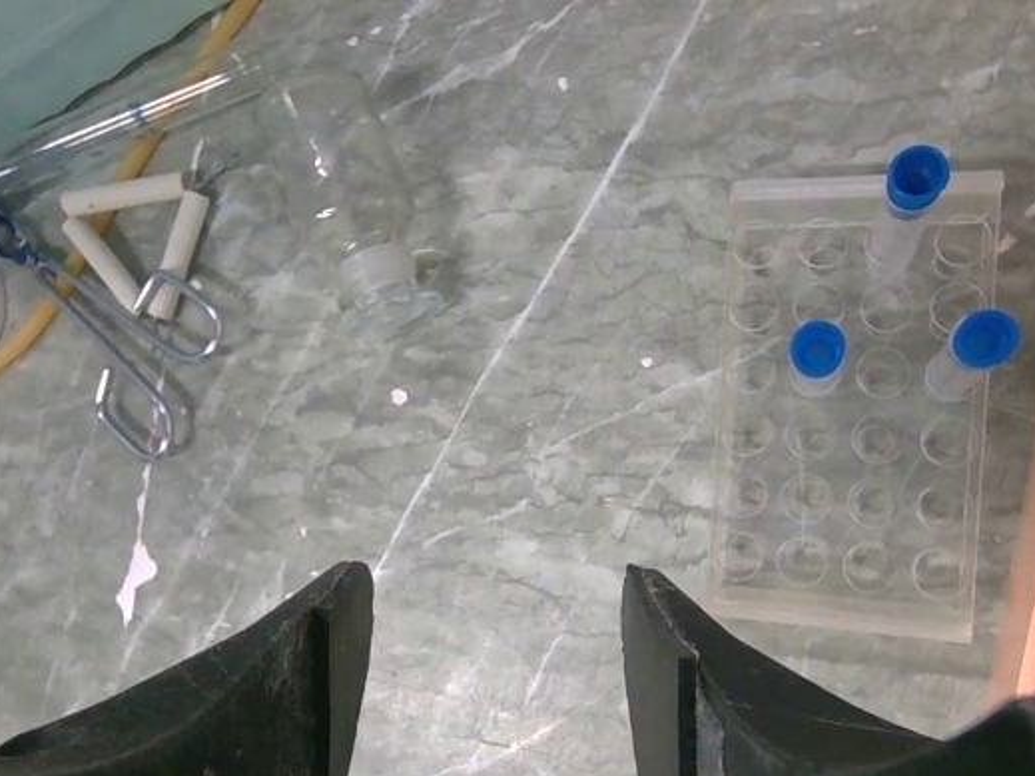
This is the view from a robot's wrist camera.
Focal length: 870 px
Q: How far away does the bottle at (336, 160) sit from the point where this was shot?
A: 341 mm
